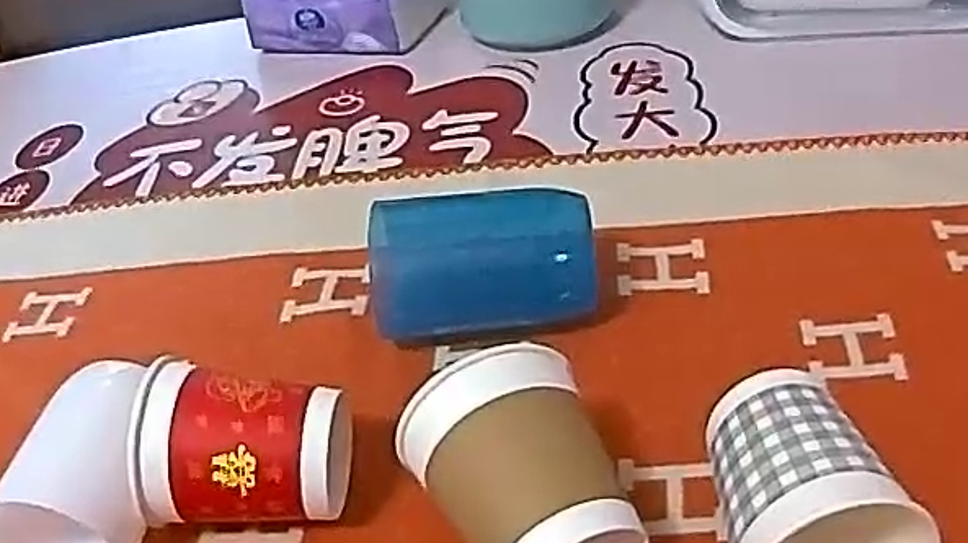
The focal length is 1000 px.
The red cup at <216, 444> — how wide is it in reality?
Looks like 5.7 centimeters.
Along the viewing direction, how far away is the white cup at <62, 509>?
I'd estimate 36.9 centimeters.
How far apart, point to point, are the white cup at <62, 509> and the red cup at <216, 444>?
It's about 6.6 centimeters.
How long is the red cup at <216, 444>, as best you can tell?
Around 8.5 centimeters long.
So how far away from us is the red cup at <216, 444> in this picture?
I'd estimate 38.0 centimeters.
